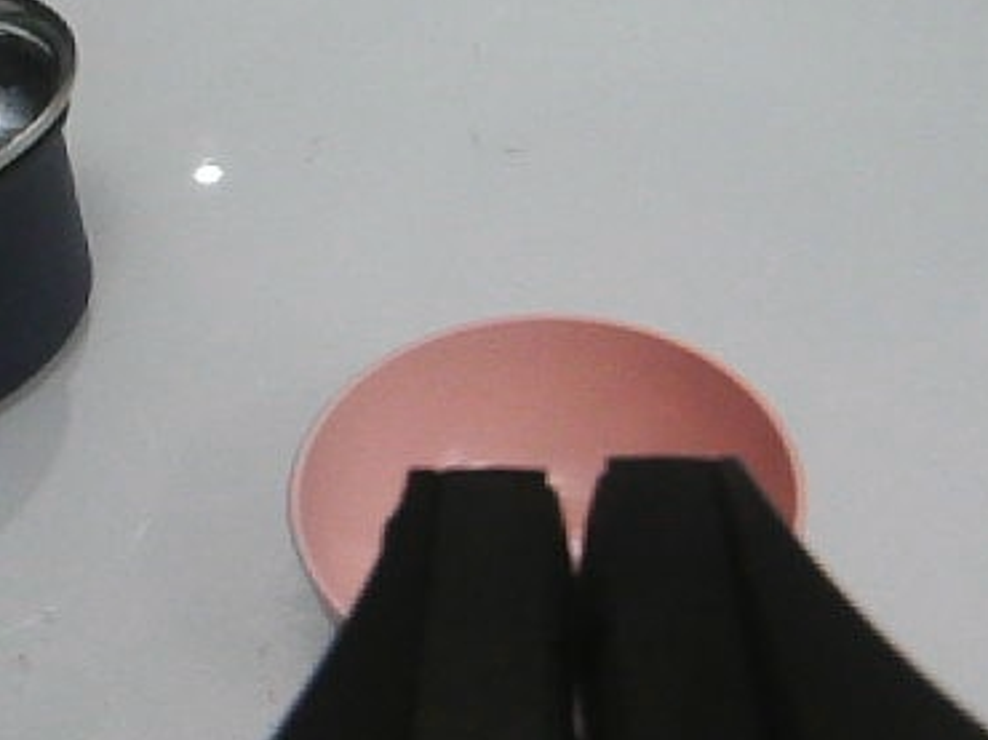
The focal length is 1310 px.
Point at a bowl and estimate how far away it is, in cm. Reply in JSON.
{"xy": [548, 394], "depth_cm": 41.0}
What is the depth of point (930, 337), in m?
0.49
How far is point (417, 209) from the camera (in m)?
0.56
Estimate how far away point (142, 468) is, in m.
0.43
